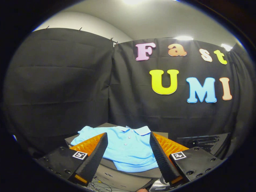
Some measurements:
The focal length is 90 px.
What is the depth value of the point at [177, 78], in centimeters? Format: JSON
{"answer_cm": 82.1}

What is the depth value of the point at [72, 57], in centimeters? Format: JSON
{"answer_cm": 61.4}

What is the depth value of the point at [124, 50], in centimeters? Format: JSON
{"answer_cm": 103.9}

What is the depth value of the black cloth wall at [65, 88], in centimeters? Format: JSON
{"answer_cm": 60.8}

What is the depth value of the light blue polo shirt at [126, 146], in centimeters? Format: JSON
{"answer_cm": 24.5}

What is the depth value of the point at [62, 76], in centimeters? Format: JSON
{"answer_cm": 57.3}

